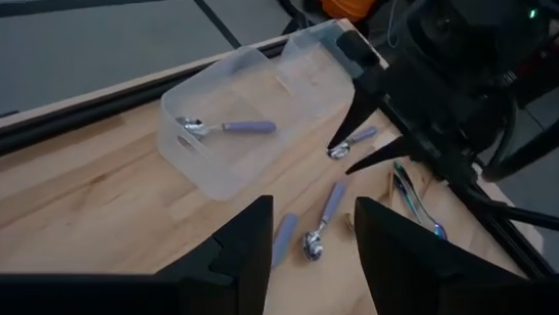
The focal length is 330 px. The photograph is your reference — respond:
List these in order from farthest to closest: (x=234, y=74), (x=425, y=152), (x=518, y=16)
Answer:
(x=234, y=74), (x=425, y=152), (x=518, y=16)

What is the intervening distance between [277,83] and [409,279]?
55.1cm

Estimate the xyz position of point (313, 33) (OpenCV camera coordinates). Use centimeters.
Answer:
(6.7, -24.8, 65.7)

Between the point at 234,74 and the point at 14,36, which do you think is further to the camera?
the point at 14,36

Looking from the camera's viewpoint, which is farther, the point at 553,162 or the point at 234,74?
the point at 553,162

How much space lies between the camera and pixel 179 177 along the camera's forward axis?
0.412 meters

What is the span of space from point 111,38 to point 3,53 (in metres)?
0.417

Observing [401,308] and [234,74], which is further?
[234,74]

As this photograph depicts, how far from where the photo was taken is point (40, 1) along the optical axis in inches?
56.98

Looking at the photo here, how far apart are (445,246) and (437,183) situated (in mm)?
695

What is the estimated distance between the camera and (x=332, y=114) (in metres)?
0.633

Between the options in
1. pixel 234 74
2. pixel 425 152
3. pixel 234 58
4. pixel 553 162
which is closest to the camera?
pixel 425 152

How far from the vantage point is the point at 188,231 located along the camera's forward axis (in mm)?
384

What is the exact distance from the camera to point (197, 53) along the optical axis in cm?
176.3

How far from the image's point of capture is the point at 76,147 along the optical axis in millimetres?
368

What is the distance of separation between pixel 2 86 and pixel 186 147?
1.223 metres

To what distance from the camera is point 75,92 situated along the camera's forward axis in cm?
131.7

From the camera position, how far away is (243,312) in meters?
0.065

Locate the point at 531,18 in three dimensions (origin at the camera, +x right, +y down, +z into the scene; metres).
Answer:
(0.157, -0.086, 0.199)

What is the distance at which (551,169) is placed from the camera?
3416 mm

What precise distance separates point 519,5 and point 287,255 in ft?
1.151

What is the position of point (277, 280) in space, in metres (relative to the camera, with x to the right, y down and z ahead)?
(-0.002, 0.152, 0.409)

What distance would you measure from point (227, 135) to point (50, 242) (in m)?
0.244
